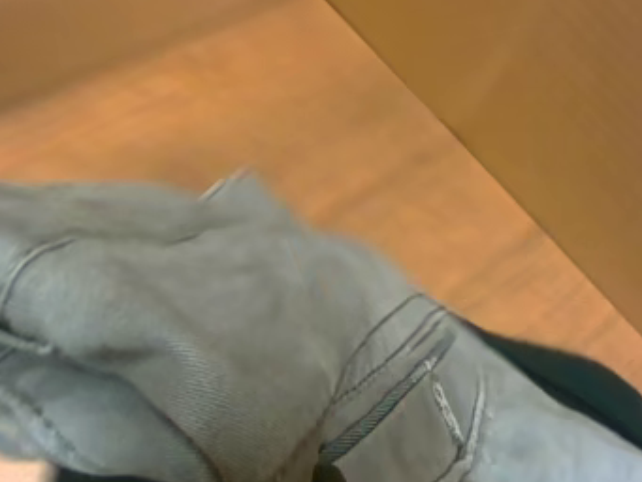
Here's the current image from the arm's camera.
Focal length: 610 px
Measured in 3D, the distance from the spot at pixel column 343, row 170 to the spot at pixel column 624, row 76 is 0.17 meters.
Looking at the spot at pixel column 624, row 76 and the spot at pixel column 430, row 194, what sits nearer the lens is the spot at pixel column 624, row 76.
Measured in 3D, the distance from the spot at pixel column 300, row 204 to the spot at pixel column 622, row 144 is 0.18 meters.
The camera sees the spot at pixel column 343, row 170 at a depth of 0.40 meters.
